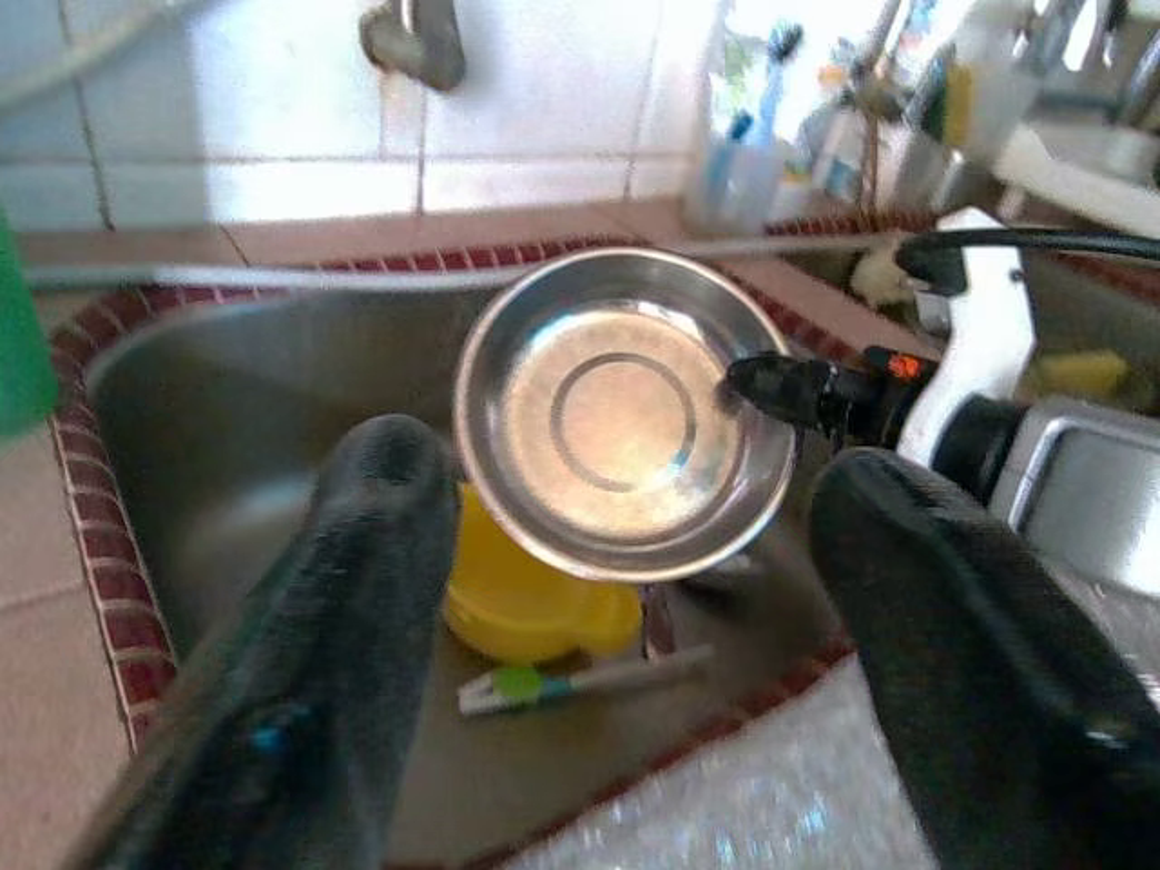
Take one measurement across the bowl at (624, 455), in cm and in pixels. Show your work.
True size ≈ 15.3 cm
Edge pixels: (624, 249), (624, 580)
Apparent size = 580 - 249 = 331 px
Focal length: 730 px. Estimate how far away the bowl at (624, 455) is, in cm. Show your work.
Depth = focal length * true size / apparent size = 730 * 15.3 / 331 = 33.7 cm
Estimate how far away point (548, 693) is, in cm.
39.6
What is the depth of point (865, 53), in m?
0.61
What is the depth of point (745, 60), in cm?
50.6
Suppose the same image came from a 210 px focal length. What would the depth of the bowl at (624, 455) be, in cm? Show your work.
Depth = focal length * true size / apparent size = 210 * 15.3 / 331 = 9.7 cm
